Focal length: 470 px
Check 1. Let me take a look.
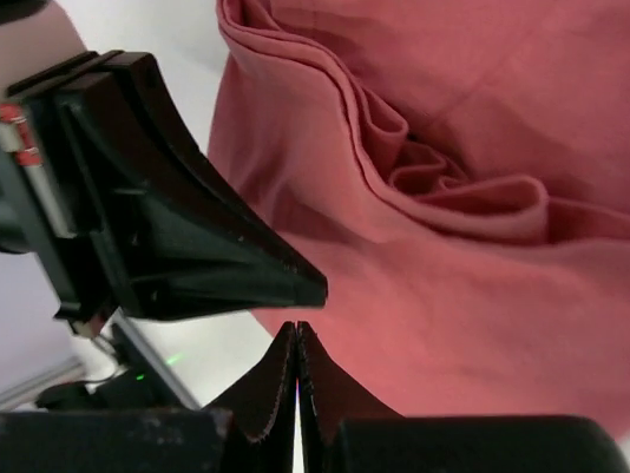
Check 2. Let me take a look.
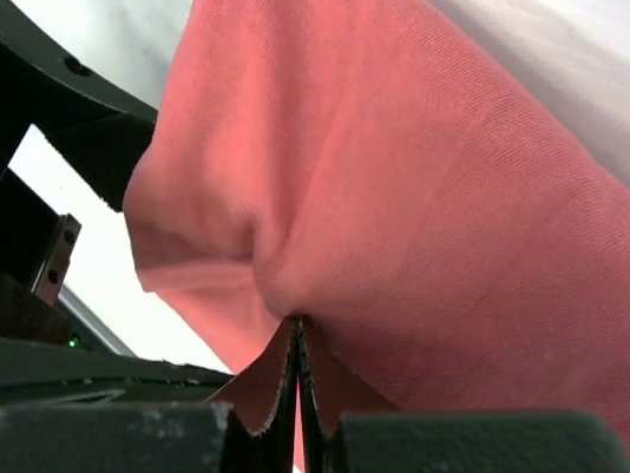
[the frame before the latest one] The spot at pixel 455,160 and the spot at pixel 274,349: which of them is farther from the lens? The spot at pixel 455,160 is deeper.
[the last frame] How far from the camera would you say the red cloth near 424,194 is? The depth is 13.9 cm.
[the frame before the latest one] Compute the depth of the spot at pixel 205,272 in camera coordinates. 18.1 cm from the camera.
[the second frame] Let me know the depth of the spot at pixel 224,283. About 18.4 cm from the camera.
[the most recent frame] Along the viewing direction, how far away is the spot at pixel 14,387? It's 10.1 cm away.
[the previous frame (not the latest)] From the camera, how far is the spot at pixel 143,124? I'd say 16.7 cm.
